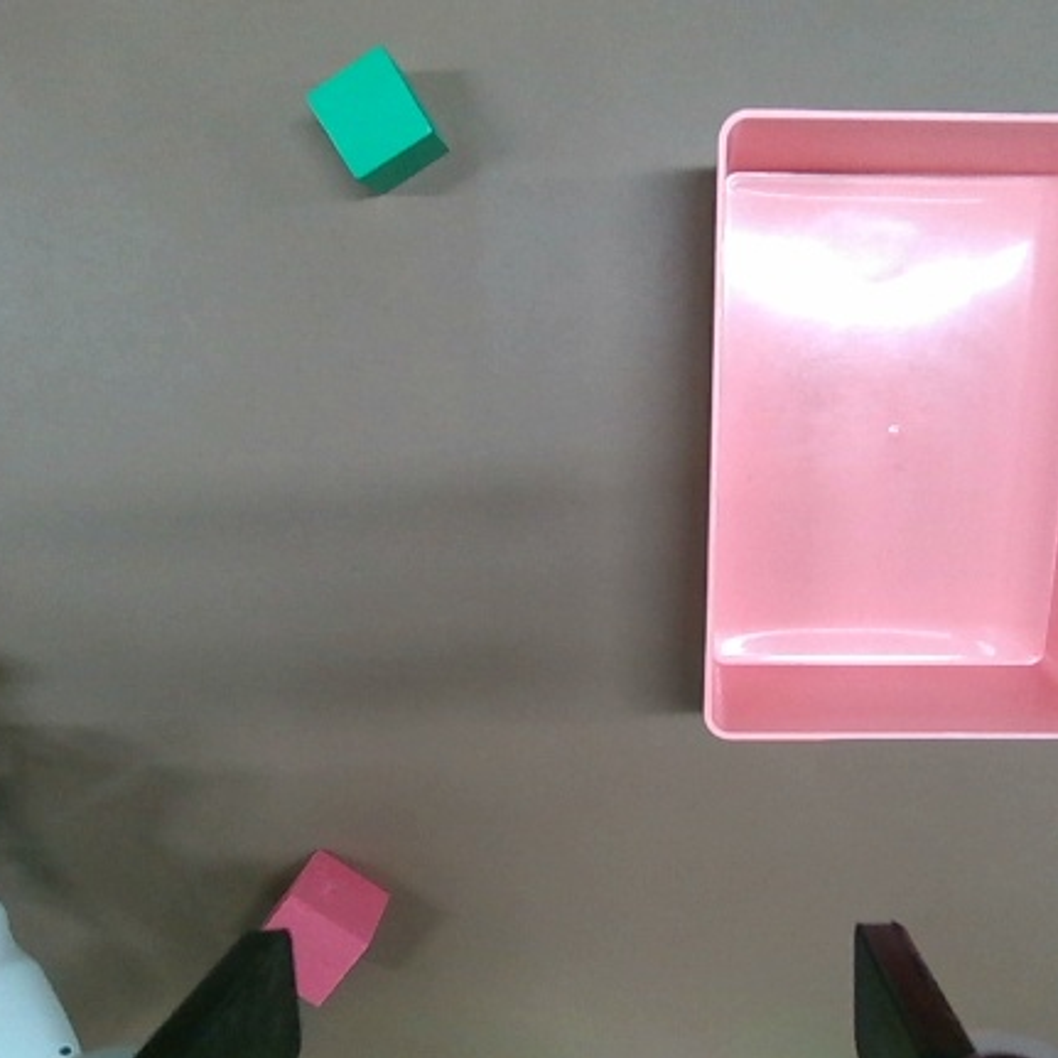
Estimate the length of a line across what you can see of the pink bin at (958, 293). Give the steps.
Physical span ≈ 32.5 cm
Opposite edges: (953, 735), (968, 114)
Apparent span = √((968 - 953)² + (735 - 114)²) = 621 px
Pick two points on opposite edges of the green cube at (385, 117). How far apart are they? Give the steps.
Physical span ≈ 4.9 cm
Opposite edges: (338, 147), (417, 98)
Apparent span = √((417 - 338)² + (147 - 98)²) = 93 px
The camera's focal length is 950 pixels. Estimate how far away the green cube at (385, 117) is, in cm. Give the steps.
Distance = focal length · physical span / apparent span = 950 · 4.9 / 93 = 50.1 cm
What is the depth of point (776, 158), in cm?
51.5
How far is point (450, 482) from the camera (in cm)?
59.1
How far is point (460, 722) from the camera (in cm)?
63.2
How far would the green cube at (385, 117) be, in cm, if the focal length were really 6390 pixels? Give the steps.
Distance = focal length · physical span / apparent span = 6390 · 4.9 / 93 = 336.7 cm
